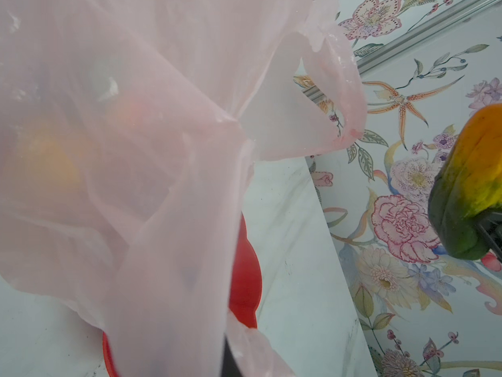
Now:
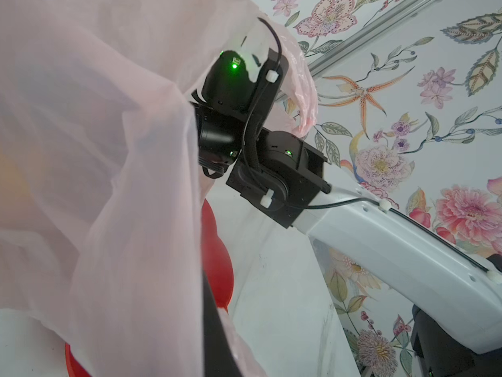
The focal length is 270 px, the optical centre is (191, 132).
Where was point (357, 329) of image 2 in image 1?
[382, 347]
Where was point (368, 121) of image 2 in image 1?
[407, 131]
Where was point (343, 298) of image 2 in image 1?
[369, 314]
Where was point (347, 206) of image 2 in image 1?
moved
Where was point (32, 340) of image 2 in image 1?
[69, 325]
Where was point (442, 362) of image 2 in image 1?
moved
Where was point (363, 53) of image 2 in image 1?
[406, 58]
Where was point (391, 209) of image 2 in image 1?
moved
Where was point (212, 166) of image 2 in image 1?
moved
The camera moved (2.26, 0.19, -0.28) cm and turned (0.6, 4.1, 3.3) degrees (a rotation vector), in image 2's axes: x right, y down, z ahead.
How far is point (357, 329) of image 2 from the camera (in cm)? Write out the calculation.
Same point in image 1: (382, 347)
Lens distortion: small, but non-square pixels can throw off triangulation
Estimated depth ≈ 69.7 cm
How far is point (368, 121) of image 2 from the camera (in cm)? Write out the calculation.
Same point in image 1: (407, 131)
Lens distortion: small
Corrected for the turn = (407, 131) rotated by (-0.6, -4.1, -3.3) degrees = (377, 123)
Shift in x = 377 - 368 = 9 px, too small to triangulate
Estimated depth ≈ 75.9 cm
